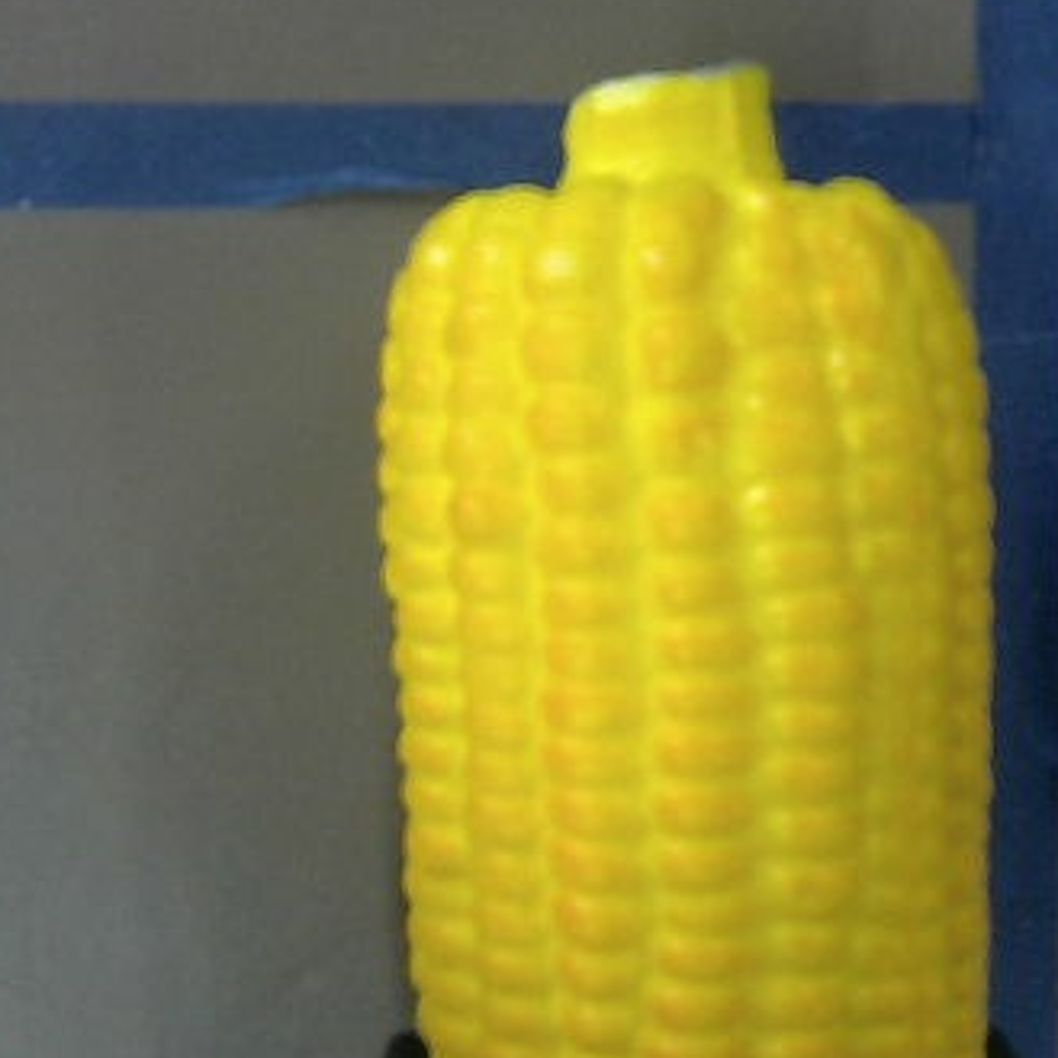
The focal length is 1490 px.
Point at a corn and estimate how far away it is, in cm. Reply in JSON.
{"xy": [686, 458], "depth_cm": 11.2}
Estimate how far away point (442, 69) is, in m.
0.145
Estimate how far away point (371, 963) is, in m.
0.157
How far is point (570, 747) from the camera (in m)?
0.117
